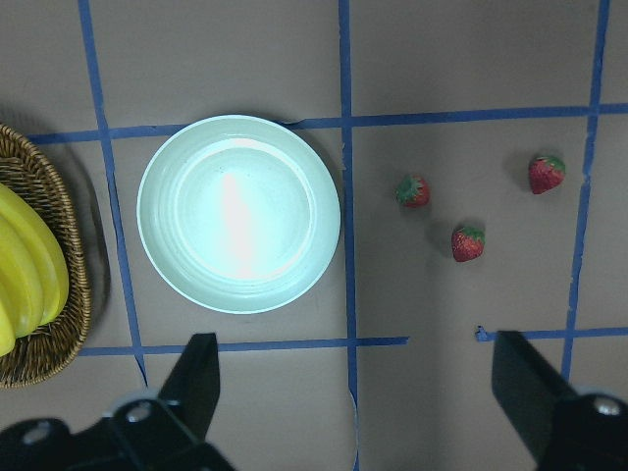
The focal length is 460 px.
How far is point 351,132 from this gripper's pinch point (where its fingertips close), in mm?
320

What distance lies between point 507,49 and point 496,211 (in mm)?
155

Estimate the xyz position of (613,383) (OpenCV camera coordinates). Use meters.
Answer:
(0.334, 0.171, 0.522)

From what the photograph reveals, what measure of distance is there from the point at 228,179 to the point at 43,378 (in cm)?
29.0

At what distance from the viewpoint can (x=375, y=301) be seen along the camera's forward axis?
0.496m

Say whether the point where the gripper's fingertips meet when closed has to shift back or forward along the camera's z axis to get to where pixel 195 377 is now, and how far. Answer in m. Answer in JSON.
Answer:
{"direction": "back", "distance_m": 0.039}

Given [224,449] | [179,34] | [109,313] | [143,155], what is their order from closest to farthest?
[179,34], [143,155], [109,313], [224,449]

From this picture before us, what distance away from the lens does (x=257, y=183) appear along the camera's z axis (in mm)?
454

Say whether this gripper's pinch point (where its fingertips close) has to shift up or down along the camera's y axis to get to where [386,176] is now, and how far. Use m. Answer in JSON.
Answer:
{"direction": "up", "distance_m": 0.096}

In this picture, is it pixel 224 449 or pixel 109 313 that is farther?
pixel 224 449

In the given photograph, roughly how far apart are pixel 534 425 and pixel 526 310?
421 mm

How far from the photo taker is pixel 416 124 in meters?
0.445

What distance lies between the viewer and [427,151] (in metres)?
0.453

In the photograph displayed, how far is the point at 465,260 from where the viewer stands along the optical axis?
0.462 meters

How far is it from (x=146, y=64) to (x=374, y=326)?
0.350 meters

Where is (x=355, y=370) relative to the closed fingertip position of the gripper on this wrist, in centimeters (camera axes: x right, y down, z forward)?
(2.7, 11.6, 35.9)

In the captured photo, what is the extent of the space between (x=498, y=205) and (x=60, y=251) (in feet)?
1.452

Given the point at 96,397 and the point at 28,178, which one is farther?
the point at 96,397

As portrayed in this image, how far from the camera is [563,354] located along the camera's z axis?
0.513m

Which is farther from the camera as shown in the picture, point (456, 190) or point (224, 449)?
point (224, 449)

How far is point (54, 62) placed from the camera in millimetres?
431

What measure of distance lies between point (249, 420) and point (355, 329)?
16.9cm

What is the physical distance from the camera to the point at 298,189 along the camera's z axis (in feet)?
1.492

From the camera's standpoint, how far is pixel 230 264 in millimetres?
476

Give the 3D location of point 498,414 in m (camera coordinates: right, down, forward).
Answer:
(0.206, 0.211, 0.534)

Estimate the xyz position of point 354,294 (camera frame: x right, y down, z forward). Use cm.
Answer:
(3.6, 6.6, 49.4)

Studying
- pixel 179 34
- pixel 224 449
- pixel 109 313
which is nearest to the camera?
pixel 179 34
